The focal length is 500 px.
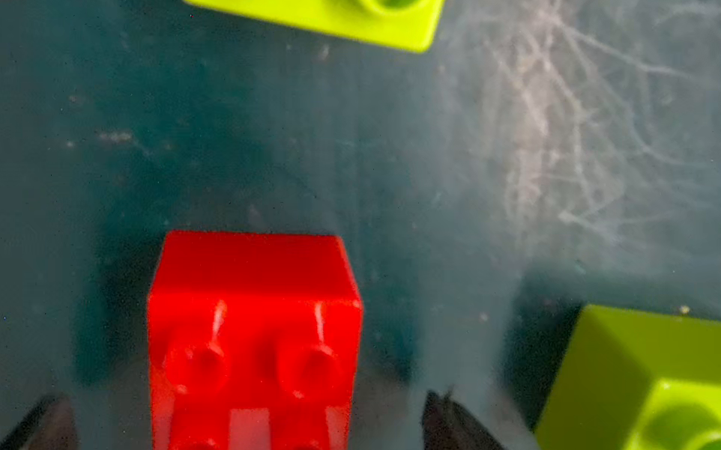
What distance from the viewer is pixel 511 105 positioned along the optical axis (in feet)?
0.305

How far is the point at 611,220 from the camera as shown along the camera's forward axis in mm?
108

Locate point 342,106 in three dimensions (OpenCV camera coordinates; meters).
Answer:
(-0.003, -0.019, 0.086)

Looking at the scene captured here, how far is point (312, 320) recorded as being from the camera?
0.253 feet

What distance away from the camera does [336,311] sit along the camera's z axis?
0.255ft

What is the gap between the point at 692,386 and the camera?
0.100 meters

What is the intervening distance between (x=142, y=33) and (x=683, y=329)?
0.113m

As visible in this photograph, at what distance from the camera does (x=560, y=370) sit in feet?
0.393

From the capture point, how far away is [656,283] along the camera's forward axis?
0.117 m

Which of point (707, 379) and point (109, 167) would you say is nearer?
point (109, 167)

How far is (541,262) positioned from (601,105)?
0.030 m

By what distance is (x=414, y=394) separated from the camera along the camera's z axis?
0.116 meters

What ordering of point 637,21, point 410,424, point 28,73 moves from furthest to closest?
point 410,424 > point 637,21 > point 28,73

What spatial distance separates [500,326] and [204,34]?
79 millimetres

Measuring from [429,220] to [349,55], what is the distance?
1.31 inches

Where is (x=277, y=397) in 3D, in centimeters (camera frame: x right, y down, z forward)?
(-1.3, 2.4, 8.0)

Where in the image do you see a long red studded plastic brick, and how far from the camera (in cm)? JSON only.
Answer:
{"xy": [252, 430], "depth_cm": 8.1}

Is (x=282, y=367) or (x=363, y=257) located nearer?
(x=282, y=367)
